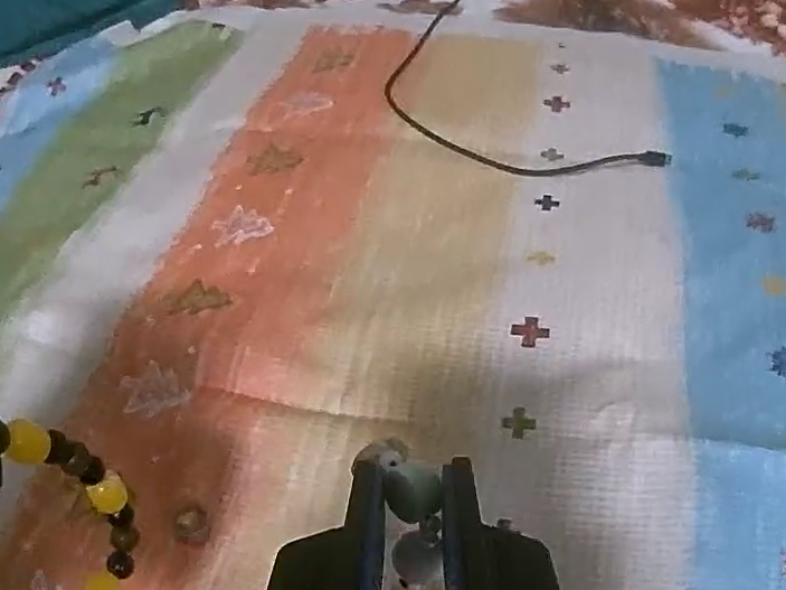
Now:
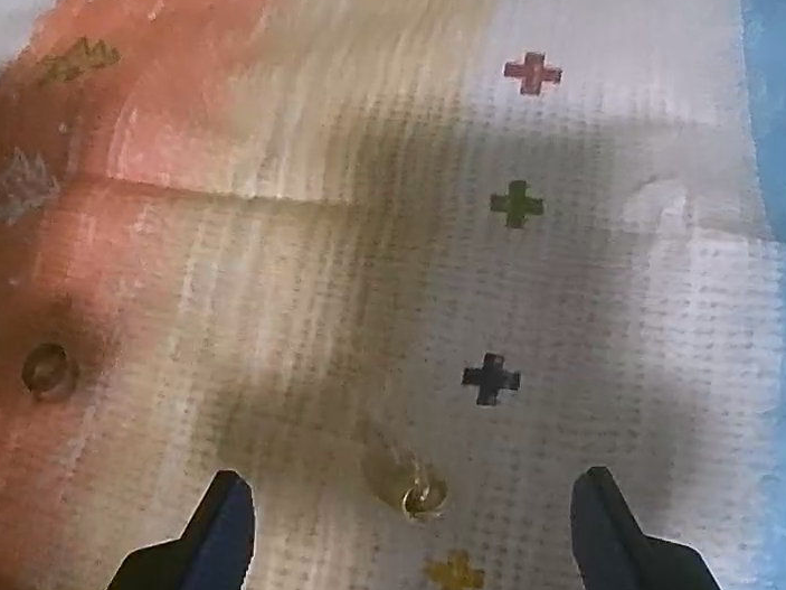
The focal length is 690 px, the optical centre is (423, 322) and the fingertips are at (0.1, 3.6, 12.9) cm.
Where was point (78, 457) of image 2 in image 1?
[213, 582]
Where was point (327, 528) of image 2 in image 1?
out of view
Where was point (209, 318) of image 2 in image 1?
[311, 495]
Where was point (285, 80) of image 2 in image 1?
[359, 333]
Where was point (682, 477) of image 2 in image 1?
out of view
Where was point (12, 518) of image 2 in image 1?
out of view
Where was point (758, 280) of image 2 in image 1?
[682, 464]
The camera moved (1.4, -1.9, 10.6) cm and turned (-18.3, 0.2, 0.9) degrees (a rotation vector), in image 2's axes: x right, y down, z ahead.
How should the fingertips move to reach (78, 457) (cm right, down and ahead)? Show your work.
Same point in image 1: (213, 582)
Lens distortion: too large to triangulate
Depth by eye ≈ 18.8 cm
Right of the camera ≈ -10.5 cm
Down from the camera ≈ 4.1 cm
From the fingertips = (right, down, depth) - fingertips = (-10.5, 4.1, 18.8) - (0.1, 3.6, 12.9) = (-10.6, 0.5, 5.9) cm
Would the fingertips close on that exact spot? no
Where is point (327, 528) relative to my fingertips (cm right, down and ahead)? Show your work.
Same point in image 1: out of view, so can't triangulate
Depth by eye ≈ 17.9 cm
Right of the camera ≈ -2.6 cm
Down from the camera ≈ 5.6 cm
From the fingertips = (right, down, depth) - fingertips = (-2.6, 5.6, 17.9) - (0.1, 3.6, 12.9) = (-2.7, 2.0, 5.0) cm
Would the fingertips close on that exact spot? no
